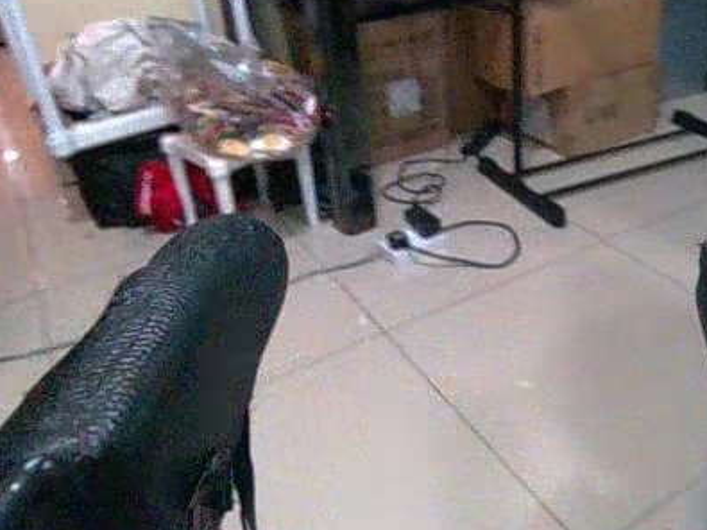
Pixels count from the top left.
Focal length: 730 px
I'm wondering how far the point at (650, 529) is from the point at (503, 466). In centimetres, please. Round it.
roughly 22 centimetres
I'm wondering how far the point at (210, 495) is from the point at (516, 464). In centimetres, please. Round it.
roughly 108 centimetres
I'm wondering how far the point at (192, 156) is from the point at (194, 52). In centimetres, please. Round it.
roughly 24 centimetres
